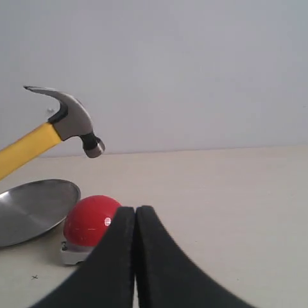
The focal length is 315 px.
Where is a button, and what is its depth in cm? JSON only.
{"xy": [90, 221], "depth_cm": 42.2}
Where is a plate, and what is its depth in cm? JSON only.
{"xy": [22, 212], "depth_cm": 60.6}
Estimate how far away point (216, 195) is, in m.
0.538
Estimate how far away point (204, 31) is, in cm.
61.3
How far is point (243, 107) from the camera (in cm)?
66.0
